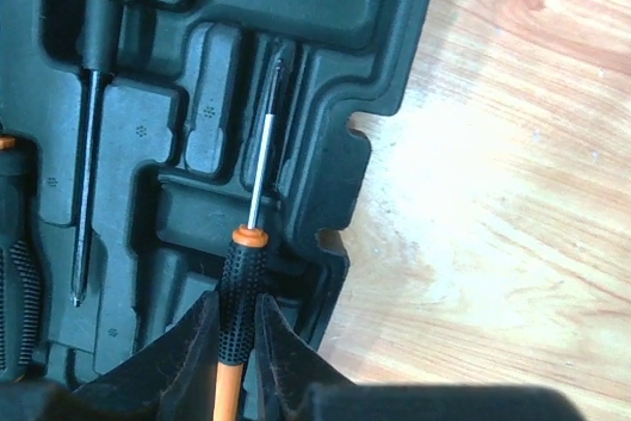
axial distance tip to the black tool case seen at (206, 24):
5 cm
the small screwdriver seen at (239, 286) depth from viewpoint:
14 cm
